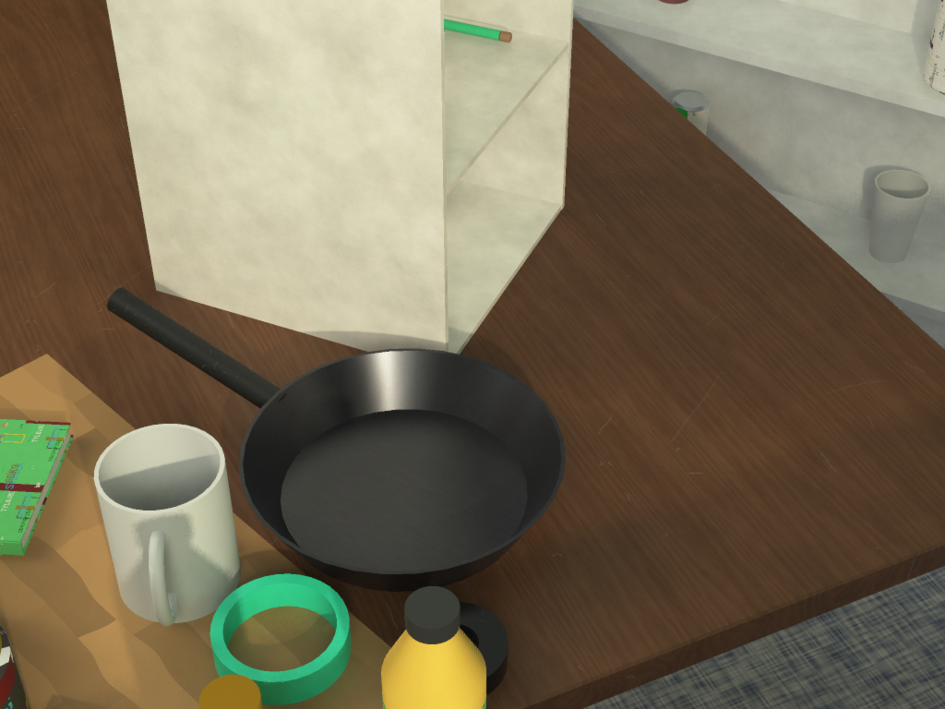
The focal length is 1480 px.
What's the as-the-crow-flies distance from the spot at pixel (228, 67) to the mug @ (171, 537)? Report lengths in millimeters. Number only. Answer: 373
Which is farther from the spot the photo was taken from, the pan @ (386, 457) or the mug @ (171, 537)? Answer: pan
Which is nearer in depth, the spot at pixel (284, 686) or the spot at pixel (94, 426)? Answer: spot at pixel (284, 686)
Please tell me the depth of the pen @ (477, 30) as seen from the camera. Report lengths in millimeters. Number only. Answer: 1299
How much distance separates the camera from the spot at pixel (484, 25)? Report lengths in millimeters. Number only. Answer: 1322
